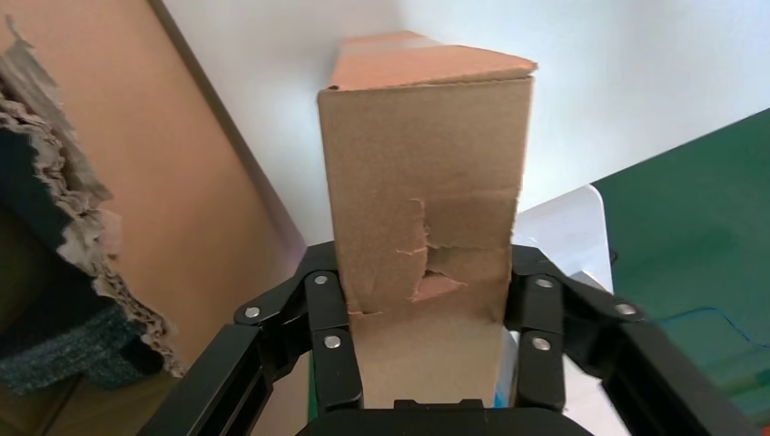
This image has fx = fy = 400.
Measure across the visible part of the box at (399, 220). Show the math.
True size ~ 5.0 cm
Endpoints: (333, 213), (510, 234)
Apparent size = sqrt((510 - 333)**2 + (234 - 213)**2) = 178 px
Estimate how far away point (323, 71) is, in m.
0.32
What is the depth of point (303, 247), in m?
0.40
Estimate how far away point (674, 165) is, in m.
1.41
